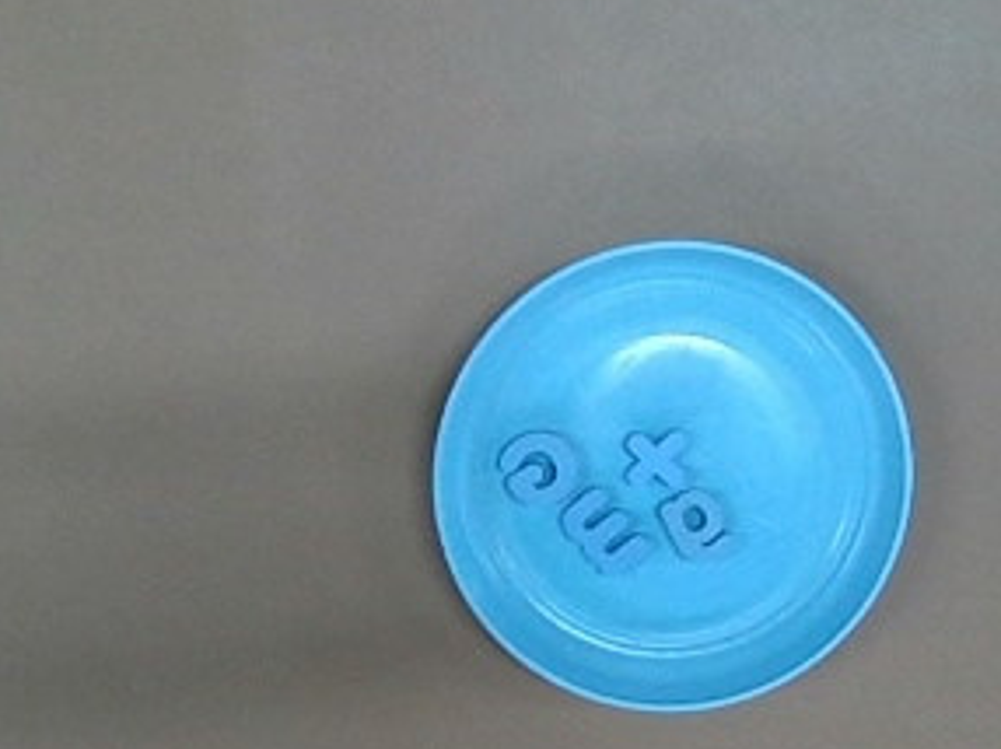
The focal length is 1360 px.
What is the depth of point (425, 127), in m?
0.54
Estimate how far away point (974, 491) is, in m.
0.58
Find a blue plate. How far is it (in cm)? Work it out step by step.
Location: (673, 442)
Edges: (435, 476), (911, 476)
Apparent size = 911 - 435 = 476 px
True size ≈ 19.6 cm
Distance from the camera = focal length * true size / apparent size = 1360 * 19.6 / 476 = 56.0 cm
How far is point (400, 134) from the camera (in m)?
0.54
